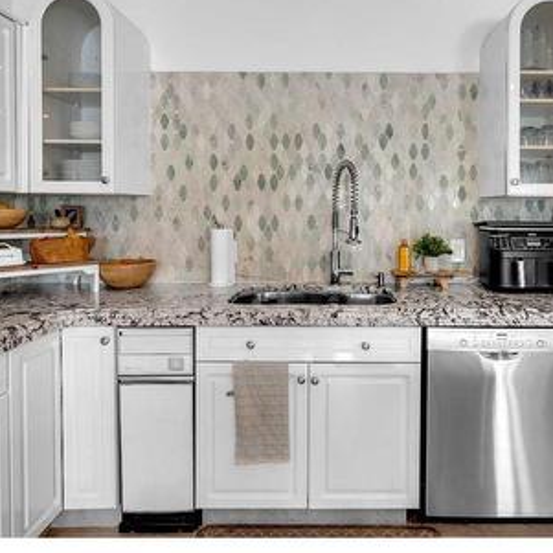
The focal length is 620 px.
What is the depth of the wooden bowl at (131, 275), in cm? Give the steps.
Edges: (99, 274), (155, 271)
Physical size: about 26.4 cm
Apparent size = sqrt((155 - 99)^2 + (274 - 271)^2) = 56 px
Distance = focal length * physical size / apparent size = 620 * 26.4 / 56 = 292.3 cm
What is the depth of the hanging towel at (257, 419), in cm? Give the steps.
Edges: (260, 362), (261, 464)
Physical size: about 39.3 cm
Apparent size = sqrt((261 - 260)^2 + (464 - 362)^2) = 102 px
Distance = focal length * physical size / apparent size = 620 * 39.3 / 102 = 238.9 cm
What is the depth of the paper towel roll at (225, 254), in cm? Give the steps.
Edges: (223, 227), (223, 288)
Physical size: about 29.6 cm
Apparent size = 288 - 227 = 61 px
Distance = focal length * physical size / apparent size = 620 * 29.6 / 61 = 300.9 cm
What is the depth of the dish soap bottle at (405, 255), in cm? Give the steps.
Edges: (404, 239), (404, 275)
Physical size: about 17.7 cm
Apparent size = 275 - 239 = 36 px
Distance = focal length * physical size / apparent size = 620 * 17.7 / 36 = 304.8 cm
